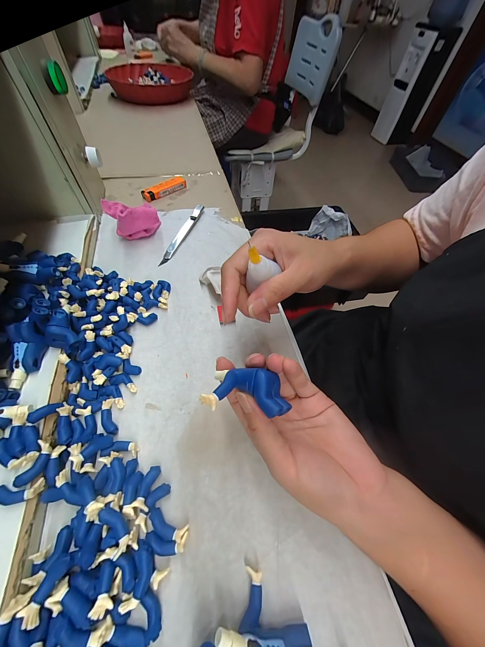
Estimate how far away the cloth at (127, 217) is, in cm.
33.0
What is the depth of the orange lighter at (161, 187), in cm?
41.2
